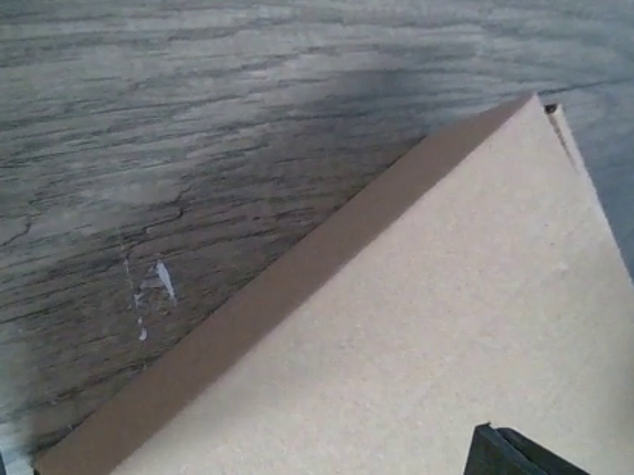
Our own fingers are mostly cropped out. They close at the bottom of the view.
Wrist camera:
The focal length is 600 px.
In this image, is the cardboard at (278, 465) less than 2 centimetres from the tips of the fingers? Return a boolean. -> false
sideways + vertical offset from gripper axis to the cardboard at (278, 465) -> right by 1.0 centimetres and down by 2.9 centimetres
